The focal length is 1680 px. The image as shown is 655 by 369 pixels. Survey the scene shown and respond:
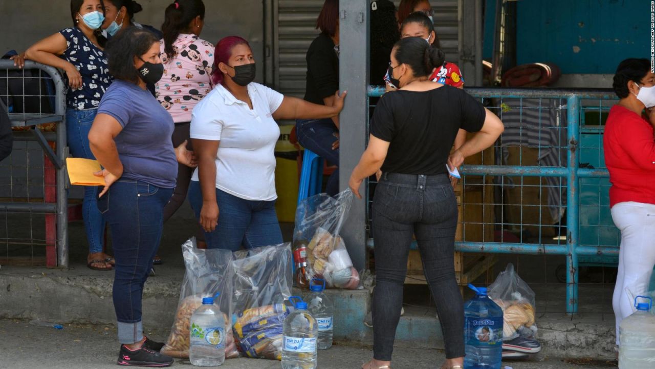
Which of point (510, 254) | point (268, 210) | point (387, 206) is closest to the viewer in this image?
point (387, 206)

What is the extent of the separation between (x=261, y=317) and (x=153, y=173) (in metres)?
1.23

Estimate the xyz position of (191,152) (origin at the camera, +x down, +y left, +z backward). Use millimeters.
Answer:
(-180, 763, -9461)

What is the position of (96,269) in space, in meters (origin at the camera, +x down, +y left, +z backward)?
(0.55, 1.51, -11.02)

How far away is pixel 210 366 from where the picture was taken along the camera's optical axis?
905 centimetres

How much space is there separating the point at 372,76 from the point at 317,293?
1.68 m

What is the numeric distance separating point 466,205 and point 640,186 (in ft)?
5.36

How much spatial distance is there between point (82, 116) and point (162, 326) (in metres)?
1.43

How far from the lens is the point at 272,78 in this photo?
15937 mm

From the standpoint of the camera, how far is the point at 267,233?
9922 millimetres

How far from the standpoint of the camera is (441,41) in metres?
15.4

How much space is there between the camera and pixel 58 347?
9828mm

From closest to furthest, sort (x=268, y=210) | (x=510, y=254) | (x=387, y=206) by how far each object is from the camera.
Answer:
1. (x=387, y=206)
2. (x=268, y=210)
3. (x=510, y=254)

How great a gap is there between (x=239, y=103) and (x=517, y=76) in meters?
6.84

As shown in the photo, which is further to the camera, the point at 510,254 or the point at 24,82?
the point at 510,254

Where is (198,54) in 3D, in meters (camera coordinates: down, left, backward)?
(-0.82, 0.81, -10.59)

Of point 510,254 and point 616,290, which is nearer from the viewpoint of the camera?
point 616,290

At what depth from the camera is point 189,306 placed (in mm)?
9250

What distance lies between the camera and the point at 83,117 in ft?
35.1

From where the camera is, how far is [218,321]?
29.6 feet

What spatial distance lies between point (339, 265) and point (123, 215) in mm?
1755

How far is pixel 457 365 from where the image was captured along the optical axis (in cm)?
858
